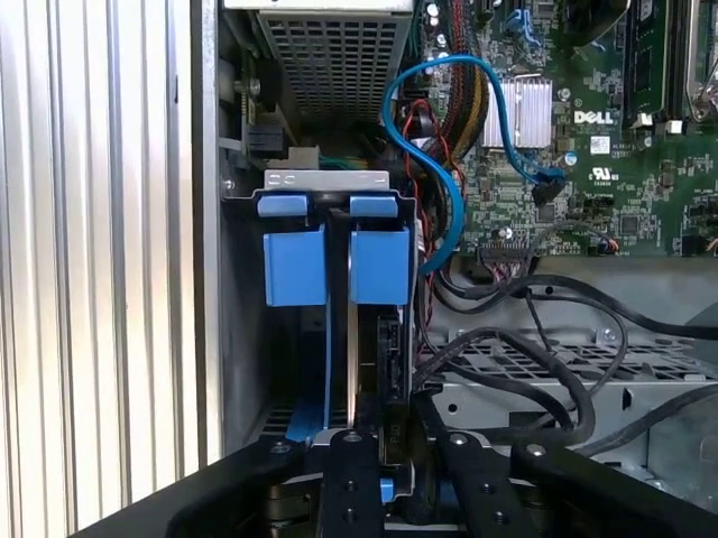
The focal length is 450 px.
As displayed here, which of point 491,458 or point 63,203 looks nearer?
point 491,458

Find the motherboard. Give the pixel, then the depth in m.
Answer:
(594,152), 0.293 m

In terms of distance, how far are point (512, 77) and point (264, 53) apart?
0.181m

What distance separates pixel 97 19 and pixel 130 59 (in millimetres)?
34

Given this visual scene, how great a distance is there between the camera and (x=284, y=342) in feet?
0.958

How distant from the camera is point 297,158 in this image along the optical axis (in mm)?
203

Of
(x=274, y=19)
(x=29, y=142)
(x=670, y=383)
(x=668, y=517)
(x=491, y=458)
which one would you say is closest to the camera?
(x=668, y=517)

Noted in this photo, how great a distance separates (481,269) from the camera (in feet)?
0.981

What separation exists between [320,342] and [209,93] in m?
0.194

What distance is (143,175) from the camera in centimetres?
30.4

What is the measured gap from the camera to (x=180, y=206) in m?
0.306

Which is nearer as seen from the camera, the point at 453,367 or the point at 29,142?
the point at 453,367

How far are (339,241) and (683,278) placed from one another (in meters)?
0.279

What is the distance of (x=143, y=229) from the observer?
1.002 feet

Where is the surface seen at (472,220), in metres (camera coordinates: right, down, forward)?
(0.076, -0.036, 0.293)

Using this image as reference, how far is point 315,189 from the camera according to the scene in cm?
15.7

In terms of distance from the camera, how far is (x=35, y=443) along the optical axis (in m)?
0.309

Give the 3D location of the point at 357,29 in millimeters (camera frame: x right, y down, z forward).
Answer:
(0, -86, 155)
